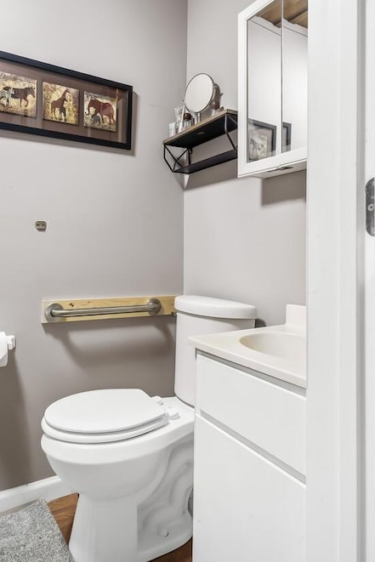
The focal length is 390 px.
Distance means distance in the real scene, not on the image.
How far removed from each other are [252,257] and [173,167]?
2.28 feet

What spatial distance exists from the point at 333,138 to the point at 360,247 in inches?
6.7

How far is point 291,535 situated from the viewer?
2.64 ft

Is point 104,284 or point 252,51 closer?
point 252,51

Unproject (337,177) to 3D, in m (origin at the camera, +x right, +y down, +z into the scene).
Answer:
(0.22, -0.15, 0.56)

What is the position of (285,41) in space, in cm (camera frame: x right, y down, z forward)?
(32, -80, 124)

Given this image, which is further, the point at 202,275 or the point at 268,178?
the point at 202,275

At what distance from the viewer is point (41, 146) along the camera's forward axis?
62.8 inches

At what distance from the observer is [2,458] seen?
1.58 m

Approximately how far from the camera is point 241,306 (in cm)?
146

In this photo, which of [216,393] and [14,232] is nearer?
[216,393]

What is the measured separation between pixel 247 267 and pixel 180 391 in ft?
1.88

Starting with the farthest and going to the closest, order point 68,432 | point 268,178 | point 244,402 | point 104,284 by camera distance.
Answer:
point 104,284
point 268,178
point 68,432
point 244,402

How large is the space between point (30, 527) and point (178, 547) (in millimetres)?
563

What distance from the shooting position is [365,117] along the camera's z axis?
20.5 inches

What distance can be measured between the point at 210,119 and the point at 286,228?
0.55 m

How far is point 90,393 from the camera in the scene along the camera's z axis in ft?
4.88

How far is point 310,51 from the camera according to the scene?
60cm

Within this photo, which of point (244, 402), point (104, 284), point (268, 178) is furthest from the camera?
point (104, 284)

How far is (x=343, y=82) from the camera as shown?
539 millimetres

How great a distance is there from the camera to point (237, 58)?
1558 mm

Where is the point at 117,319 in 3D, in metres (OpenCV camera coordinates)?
(-0.33, 0.18, 1.81)

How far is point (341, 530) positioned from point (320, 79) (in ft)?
2.20
